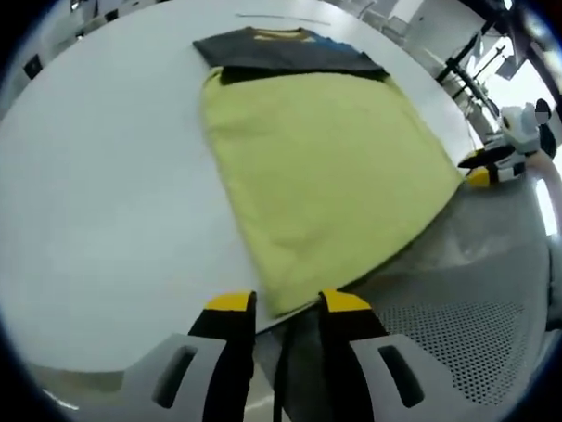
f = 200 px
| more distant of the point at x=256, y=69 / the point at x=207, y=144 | point at x=256, y=69 |
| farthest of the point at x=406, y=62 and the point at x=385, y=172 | point at x=406, y=62 |
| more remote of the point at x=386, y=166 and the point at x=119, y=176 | point at x=386, y=166 |
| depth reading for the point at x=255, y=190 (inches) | 6 |
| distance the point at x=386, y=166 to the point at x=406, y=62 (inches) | 24 |
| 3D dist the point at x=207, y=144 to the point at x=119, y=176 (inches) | 3 |
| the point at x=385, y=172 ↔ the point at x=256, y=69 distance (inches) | 8 |
